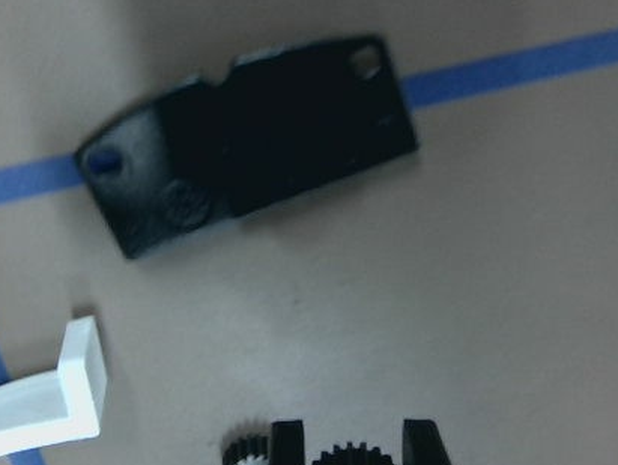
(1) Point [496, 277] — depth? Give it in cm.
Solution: ~21.0 cm
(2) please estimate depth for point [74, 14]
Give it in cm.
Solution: ~16.7 cm
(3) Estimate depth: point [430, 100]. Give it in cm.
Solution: ~18.8 cm
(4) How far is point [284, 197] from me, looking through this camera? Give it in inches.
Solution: ~7.3 in
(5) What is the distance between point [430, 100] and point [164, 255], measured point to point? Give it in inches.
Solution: ~3.3 in
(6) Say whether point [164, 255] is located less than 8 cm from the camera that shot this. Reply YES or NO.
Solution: NO
